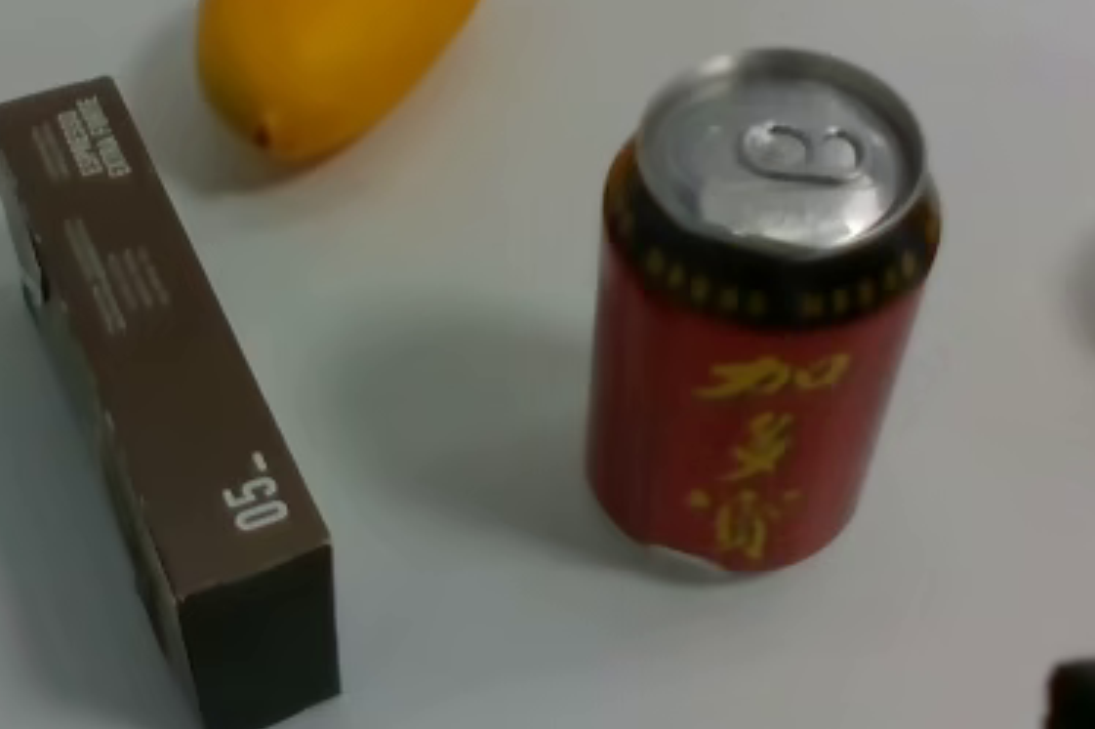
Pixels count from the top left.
<question>Would you mind estimating how wide the can is?</question>
<answer>2.5 inches</answer>
<question>The can — how long is it?</question>
<answer>4.7 inches</answer>
